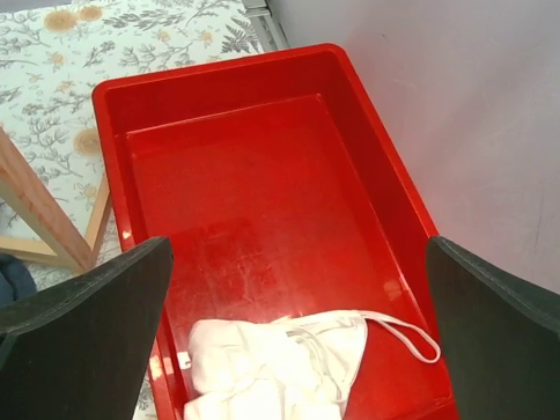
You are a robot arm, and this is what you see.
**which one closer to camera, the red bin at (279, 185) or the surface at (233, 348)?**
The surface at (233, 348)

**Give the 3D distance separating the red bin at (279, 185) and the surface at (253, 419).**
Around 25.8 cm

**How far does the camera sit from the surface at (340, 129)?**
Around 57.5 cm

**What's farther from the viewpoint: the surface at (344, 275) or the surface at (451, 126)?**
The surface at (344, 275)

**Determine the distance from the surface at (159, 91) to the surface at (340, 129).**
Around 22.5 cm

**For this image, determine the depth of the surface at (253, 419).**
Around 37.6 cm

